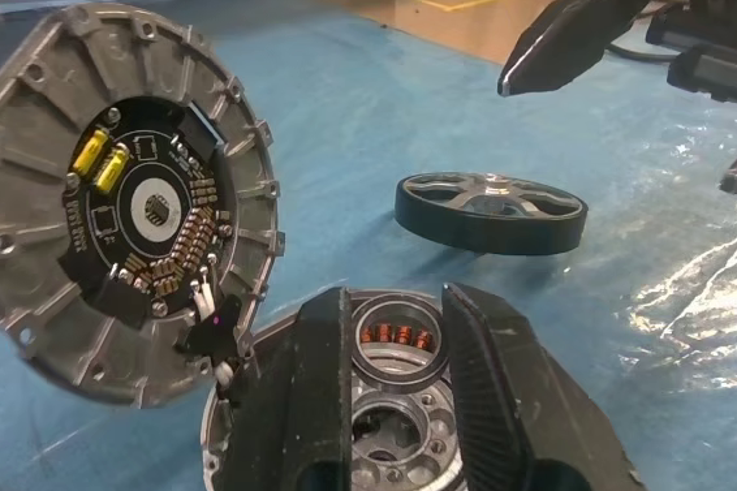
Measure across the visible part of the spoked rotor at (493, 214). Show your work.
True span ≈ 7.9 cm
Opposite edges: (395, 198), (584, 229)
Apparent span = √((584 − 395)² + (229 − 198)²) = 192 px
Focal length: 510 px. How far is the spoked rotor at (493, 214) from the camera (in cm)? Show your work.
Depth = focal length × true span / apparent span = 510 × 7.9 / 192 = 21.0 cm
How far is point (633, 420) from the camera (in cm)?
17.5
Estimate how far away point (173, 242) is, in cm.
13.1
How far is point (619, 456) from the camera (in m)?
0.061
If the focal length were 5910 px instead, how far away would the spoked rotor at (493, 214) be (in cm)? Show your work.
Depth = focal length × true span / apparent span = 5910 × 7.9 / 192 = 243.2 cm
